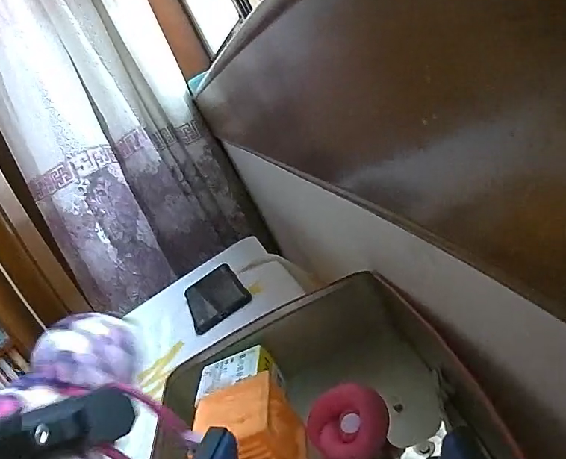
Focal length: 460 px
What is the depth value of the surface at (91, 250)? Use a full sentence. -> The z-distance from the camera to the surface at (91, 250) is 37.0 inches.
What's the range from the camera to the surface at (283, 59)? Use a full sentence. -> The range from the camera to the surface at (283, 59) is 8.8 inches.
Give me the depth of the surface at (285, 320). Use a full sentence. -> The estimated depth of the surface at (285, 320) from the camera is 13.4 inches.
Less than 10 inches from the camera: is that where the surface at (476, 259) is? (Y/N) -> Y
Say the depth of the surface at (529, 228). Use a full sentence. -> The camera is separated from the surface at (529, 228) by 3.9 inches.
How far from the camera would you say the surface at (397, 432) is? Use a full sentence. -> Measured from the camera, the surface at (397, 432) is 9.6 inches away.
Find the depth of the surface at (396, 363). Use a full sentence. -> The surface at (396, 363) lies at roughly 11.8 inches from the camera.
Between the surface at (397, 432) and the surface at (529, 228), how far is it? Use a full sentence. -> Measured in 3D, the distance from the surface at (529, 228) to the surface at (397, 432) is 7.5 inches.
